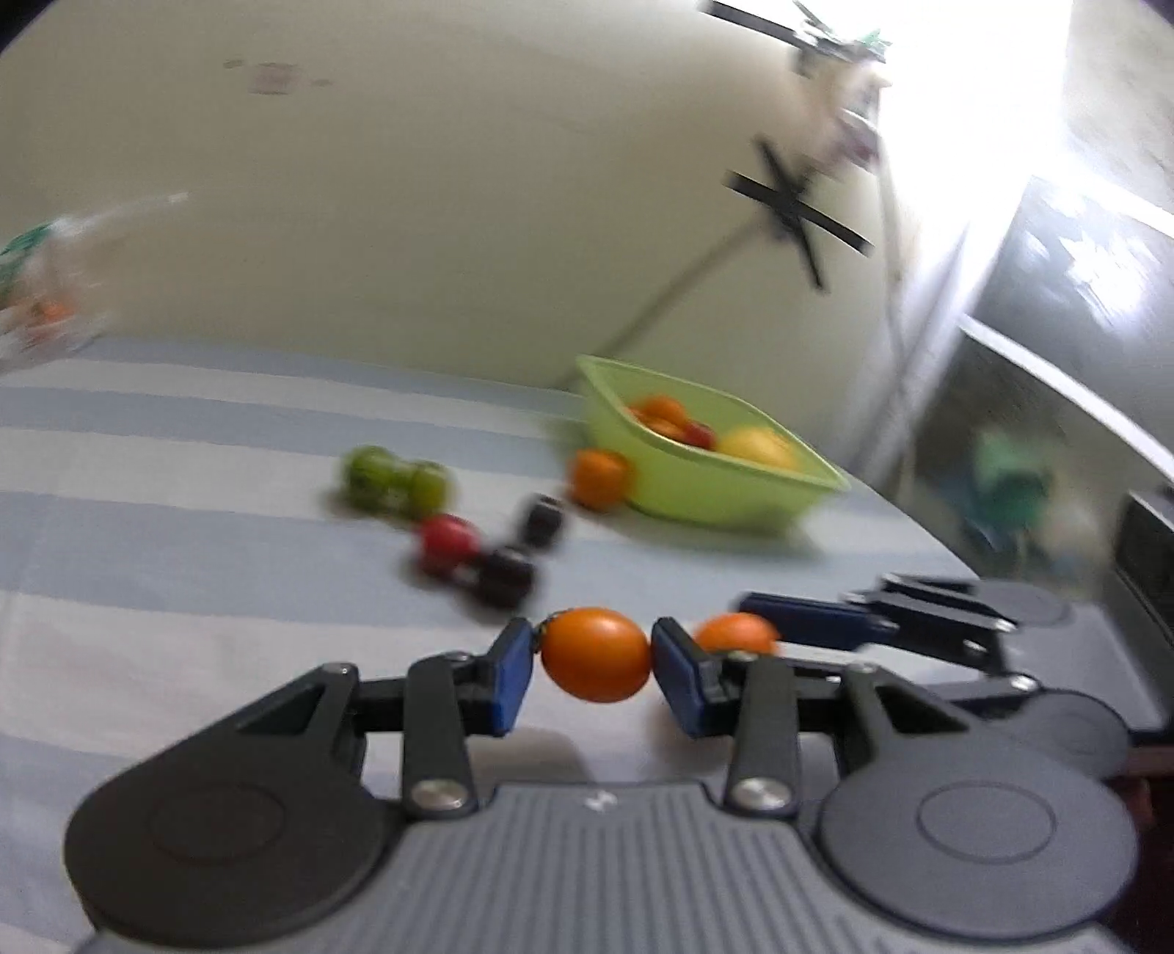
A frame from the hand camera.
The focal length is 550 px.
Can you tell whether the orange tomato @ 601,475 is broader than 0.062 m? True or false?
False
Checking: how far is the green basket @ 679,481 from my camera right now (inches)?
12.5 in
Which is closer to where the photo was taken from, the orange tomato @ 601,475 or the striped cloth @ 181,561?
The striped cloth
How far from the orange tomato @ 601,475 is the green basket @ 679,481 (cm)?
4.7 cm
